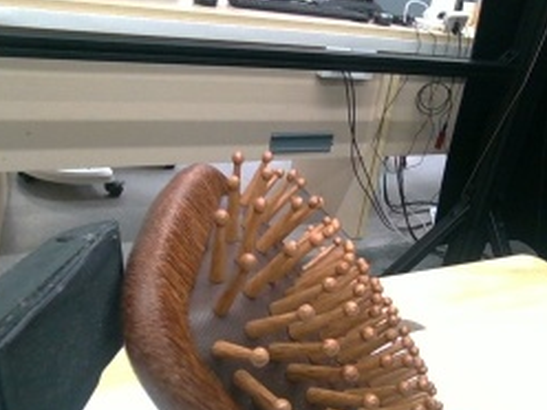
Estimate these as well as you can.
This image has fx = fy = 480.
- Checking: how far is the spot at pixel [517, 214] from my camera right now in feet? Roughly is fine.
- Roughly 5 ft.
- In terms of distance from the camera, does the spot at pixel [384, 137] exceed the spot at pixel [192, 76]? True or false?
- True.
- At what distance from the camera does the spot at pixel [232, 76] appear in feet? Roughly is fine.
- Roughly 4 ft.
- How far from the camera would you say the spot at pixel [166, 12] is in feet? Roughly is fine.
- Roughly 4 ft.
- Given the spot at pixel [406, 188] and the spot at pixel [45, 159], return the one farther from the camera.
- The spot at pixel [406, 188].
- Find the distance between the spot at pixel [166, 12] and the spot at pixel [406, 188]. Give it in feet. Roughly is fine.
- Roughly 4 ft.
